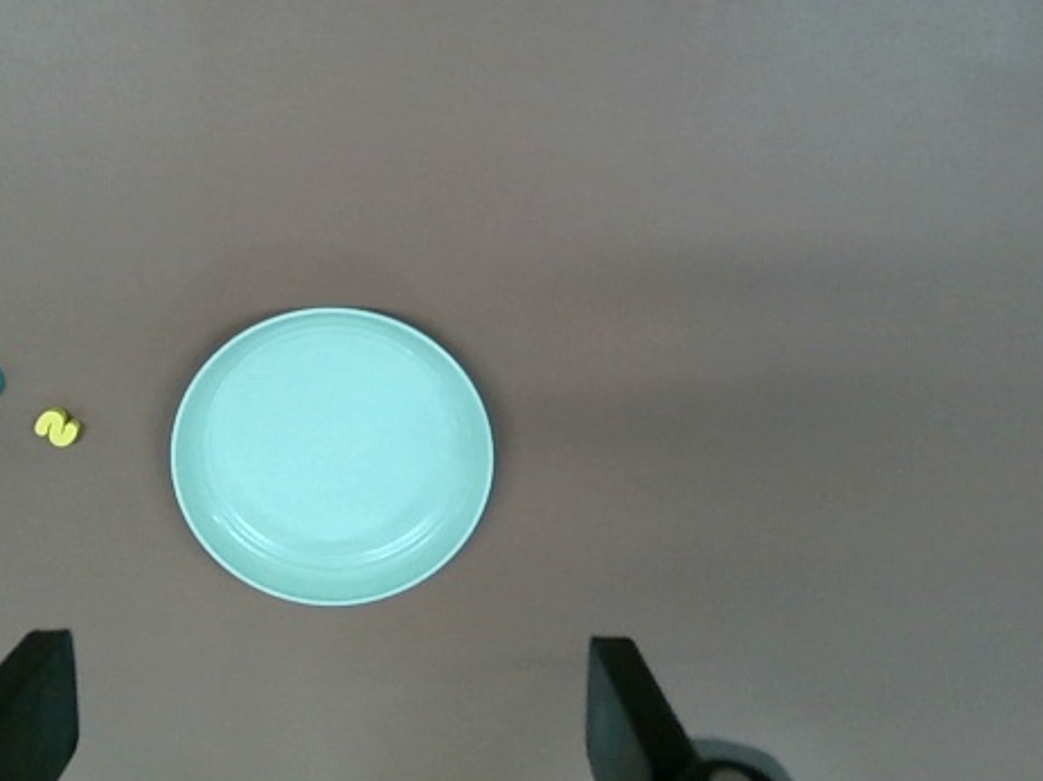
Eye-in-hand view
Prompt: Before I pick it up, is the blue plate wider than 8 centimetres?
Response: yes

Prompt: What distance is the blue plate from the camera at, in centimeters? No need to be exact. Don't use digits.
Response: fifty-six centimetres

